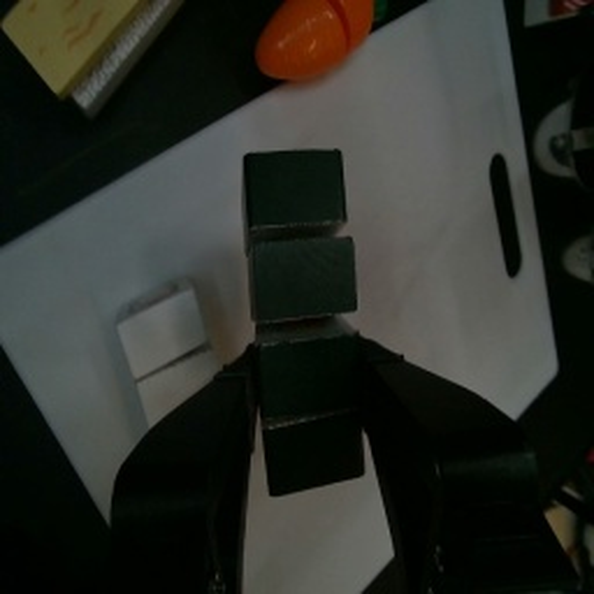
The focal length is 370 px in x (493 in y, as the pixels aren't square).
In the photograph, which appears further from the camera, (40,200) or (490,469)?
(40,200)

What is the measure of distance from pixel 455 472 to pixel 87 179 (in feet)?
0.650

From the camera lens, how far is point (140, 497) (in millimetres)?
70

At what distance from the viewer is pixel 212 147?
0.208 metres

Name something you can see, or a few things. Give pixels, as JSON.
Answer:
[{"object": "small white sushi roll", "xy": [163, 344]}, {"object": "dark-wrapped roll", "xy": [300, 279]}]

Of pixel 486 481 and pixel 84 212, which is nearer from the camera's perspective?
pixel 486 481

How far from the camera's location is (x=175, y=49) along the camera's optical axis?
0.653 ft

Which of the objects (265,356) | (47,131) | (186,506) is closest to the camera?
(186,506)

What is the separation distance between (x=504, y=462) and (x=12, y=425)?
8.83 inches

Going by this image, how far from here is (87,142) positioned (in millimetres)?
188

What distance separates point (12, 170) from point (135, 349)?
0.092 metres

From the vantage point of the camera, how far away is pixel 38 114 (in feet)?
0.589

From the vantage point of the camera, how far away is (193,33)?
7.94 inches

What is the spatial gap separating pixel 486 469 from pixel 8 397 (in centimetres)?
22.0

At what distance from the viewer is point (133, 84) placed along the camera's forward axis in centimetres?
19.4

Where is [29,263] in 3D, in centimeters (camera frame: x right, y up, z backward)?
(-13.6, 1.4, -18.2)

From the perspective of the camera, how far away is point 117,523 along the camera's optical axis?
6.9 centimetres

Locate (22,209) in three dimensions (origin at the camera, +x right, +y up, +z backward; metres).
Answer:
(-0.139, 0.034, -0.181)
